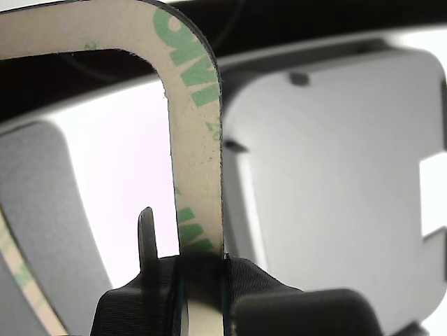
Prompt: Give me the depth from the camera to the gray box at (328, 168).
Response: The estimated depth of the gray box at (328, 168) from the camera is 29.1 centimeters.

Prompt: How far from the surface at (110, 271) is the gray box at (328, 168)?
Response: The distance from the gray box at (328, 168) to the surface at (110, 271) is 15.5 centimeters.

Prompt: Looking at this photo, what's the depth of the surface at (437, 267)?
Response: The distance from the camera to the surface at (437, 267) is 36.4 centimeters.

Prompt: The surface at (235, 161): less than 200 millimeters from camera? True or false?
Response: false

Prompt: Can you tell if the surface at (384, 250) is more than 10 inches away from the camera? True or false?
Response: true

